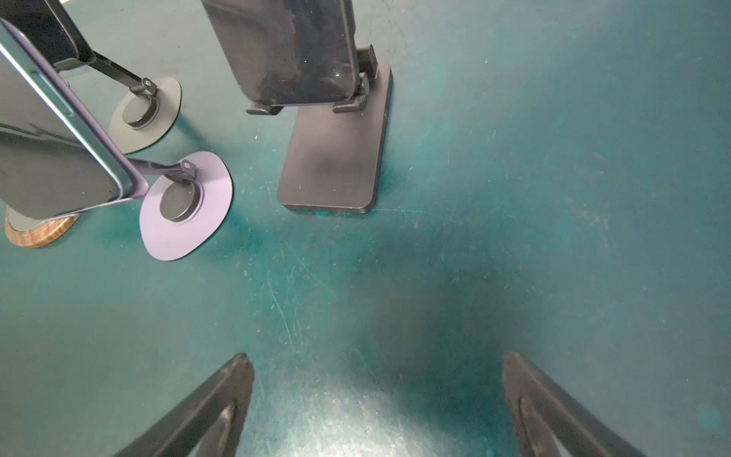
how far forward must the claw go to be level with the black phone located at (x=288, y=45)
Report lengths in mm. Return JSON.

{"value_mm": 96}

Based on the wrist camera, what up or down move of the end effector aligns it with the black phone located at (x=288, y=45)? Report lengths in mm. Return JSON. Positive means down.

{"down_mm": -104}

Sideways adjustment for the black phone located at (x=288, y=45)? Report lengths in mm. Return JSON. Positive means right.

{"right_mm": -43}

